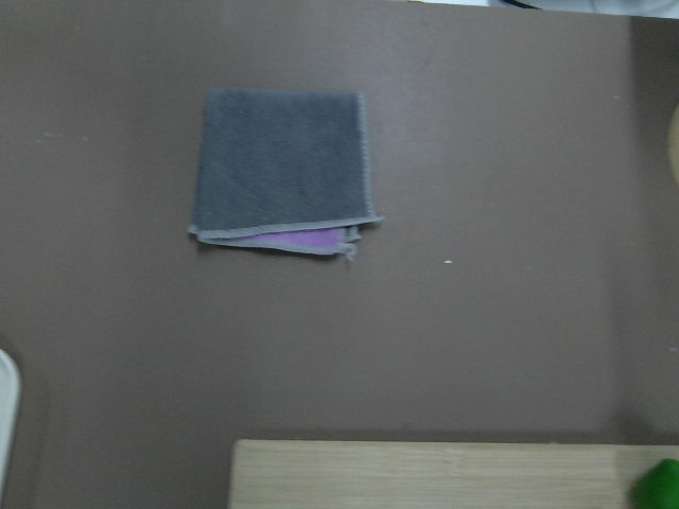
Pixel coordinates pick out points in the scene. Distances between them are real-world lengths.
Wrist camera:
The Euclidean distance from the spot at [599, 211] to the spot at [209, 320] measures 31.9cm.
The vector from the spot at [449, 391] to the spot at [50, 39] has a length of 41.1cm.
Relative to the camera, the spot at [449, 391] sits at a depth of 36.3cm.
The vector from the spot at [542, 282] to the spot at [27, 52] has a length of 44.0cm.
